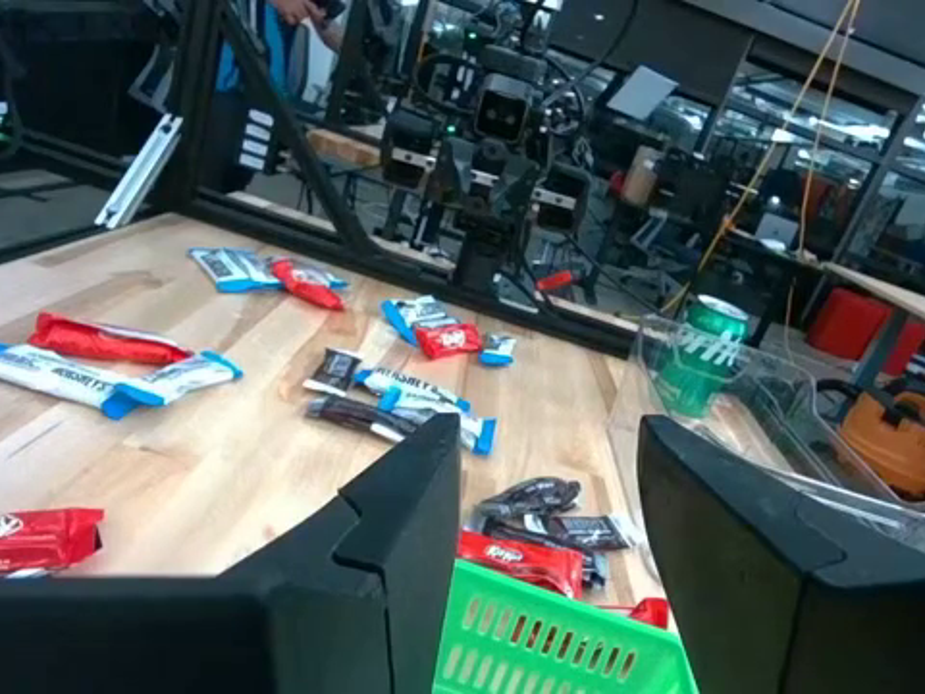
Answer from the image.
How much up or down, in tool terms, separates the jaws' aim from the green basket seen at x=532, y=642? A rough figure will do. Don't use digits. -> Down: six inches.
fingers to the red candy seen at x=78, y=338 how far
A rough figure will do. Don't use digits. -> Sixteen inches.
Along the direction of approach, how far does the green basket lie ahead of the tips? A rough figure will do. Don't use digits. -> Four inches.
